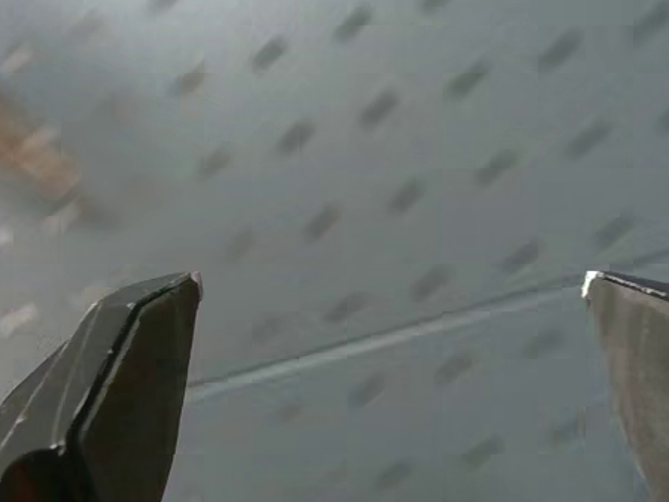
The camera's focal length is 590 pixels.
[request] What's the depth to point (43, 401)? Give it in inches. Number only.
[reply] 2.6
[request] What's the depth to point (85, 365)? Give it in inches. Number only.
[reply] 2.8
[request] What's the depth to point (181, 204)? Give it in inches. Number only.
[reply] 7.8
[request] What's the depth to point (113, 60)? Give it in inches. Number only.
[reply] 7.7
[request] What's the depth to point (413, 331)? Give it in inches. Number only.
[reply] 7.6
